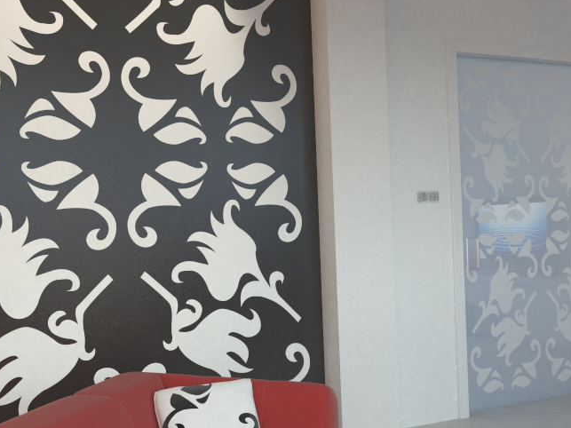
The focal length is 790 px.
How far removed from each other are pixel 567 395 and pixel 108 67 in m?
3.97

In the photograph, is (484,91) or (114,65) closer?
(114,65)

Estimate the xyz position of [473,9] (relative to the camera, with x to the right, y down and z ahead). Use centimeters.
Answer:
(129, -140, 536)

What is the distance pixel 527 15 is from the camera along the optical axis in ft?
18.2

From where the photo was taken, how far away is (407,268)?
5.07 meters

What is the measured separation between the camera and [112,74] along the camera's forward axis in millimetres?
4319

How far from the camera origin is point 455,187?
523cm

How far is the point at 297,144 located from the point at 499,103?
1684 mm

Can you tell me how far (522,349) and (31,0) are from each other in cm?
392

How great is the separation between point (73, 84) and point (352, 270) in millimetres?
1875

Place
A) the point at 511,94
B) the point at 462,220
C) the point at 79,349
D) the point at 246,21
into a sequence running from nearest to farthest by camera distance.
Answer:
1. the point at 79,349
2. the point at 246,21
3. the point at 462,220
4. the point at 511,94

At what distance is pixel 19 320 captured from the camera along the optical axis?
4.08 metres

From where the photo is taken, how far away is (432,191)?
5162mm

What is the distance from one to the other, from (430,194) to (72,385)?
2.51 meters

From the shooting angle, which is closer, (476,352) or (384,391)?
(384,391)

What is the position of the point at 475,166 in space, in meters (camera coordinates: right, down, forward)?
(1.33, -0.33, 5.44)

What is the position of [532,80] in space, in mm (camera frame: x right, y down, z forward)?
(1804, -977, 5688)

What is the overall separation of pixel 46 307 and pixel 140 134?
105 cm

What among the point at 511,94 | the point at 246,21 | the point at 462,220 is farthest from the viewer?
the point at 511,94

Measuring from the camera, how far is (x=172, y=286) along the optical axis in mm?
4418

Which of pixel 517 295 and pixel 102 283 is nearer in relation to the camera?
pixel 102 283

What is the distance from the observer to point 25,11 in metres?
4.14

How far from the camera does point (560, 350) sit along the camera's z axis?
5.74 metres
